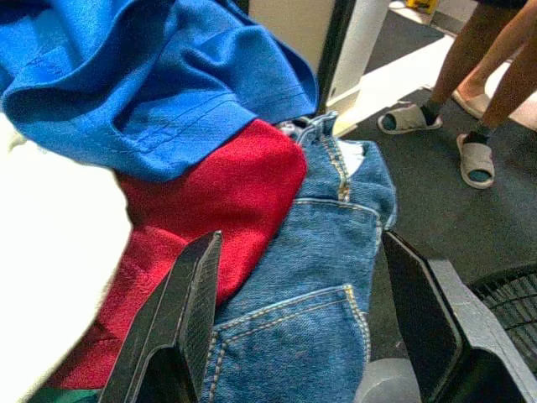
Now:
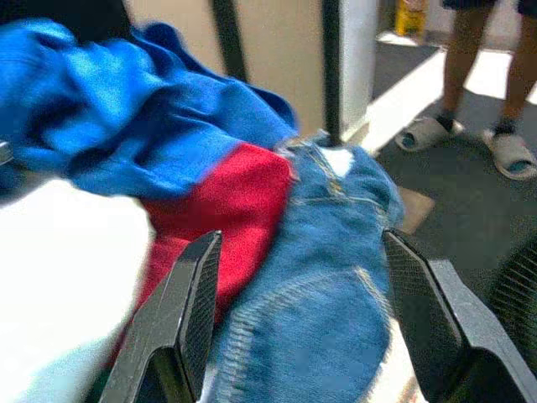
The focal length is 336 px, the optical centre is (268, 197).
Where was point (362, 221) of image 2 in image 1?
[361, 232]
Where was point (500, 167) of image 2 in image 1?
[463, 171]
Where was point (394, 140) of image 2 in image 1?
[375, 118]
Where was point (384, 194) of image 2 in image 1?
[387, 205]
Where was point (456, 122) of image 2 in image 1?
[438, 118]
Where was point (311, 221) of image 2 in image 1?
[310, 225]
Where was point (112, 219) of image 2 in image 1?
[74, 198]
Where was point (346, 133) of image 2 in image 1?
[331, 99]
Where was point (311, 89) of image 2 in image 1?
[310, 42]
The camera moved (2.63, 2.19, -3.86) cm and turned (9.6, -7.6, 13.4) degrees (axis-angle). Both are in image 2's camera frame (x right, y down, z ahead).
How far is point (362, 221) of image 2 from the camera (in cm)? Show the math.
Same point in image 1: (361, 232)
Lens distortion: small
Corrected for the turn = (361, 232) rotated by (-9.6, 7.6, -13.4) degrees = (427, 263)
Shift in x = 427 - 362 = 65 px
Pixels from centre = 427 - 268 = 159 px
Depth = (focal length * move right - pixels from centre * move ahead) / shift = (336 * 2.63 - 159 * (-3.86)) / 65 = (883.68 - (-613.74)) / 65 = 1497.42 / 65 = 23.0 cm
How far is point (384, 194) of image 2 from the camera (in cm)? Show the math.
Same point in image 1: (387, 205)
Lens distortion: small
Corrected for the turn = (387, 205) rotated by (-9.6, 7.6, -13.4) degrees = (447, 228)
Shift in x = 447 - 384 = 63 px
Pixels from centre = 447 - 268 = 179 px
Depth = (focal length * move right - pixels from centre * move ahead) / shift = (336 * 2.63 - 179 * (-3.86)) / 63 = (883.68 - (-690.94)) / 63 = 1574.62 / 63 = 25.0 cm
